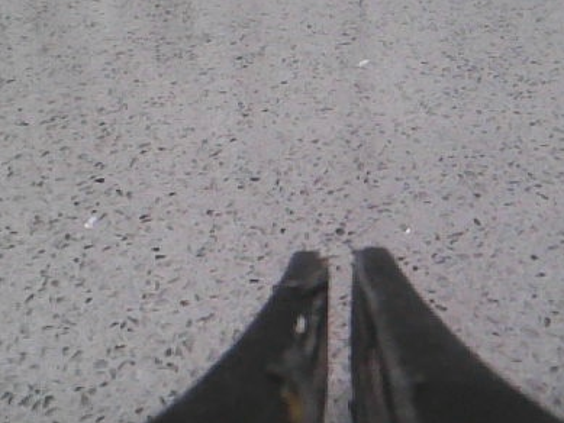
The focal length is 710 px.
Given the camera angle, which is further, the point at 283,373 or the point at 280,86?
the point at 280,86

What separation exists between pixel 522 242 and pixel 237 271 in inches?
3.02

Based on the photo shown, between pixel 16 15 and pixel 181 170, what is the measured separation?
14.2 centimetres

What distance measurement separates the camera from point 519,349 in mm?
165

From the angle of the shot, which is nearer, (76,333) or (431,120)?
(76,333)

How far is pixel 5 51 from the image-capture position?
0.286 meters

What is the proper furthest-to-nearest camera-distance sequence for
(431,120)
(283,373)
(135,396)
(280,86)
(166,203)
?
(280,86) → (431,120) → (166,203) → (135,396) → (283,373)

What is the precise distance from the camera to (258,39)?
28.8 cm

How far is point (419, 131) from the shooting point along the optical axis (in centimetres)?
23.3

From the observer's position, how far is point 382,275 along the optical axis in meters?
0.102

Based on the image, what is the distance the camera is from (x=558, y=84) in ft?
0.826

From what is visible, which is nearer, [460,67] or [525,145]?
[525,145]

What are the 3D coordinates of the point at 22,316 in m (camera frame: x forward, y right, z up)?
(0.181, -0.061, -0.024)

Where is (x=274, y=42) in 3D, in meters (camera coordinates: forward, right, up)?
(0.286, -0.003, 0.068)

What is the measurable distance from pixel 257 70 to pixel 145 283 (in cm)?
11.1

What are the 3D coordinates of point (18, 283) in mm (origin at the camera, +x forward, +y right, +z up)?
(189, -66, -17)

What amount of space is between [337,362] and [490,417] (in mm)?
103

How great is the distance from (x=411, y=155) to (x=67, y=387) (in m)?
0.118

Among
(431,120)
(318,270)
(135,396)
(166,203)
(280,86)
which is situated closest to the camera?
(318,270)

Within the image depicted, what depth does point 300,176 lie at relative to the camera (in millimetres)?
217

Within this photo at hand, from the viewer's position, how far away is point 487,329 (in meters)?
0.170

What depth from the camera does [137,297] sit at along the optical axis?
0.184 m

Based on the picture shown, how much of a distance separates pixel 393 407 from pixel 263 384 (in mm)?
14
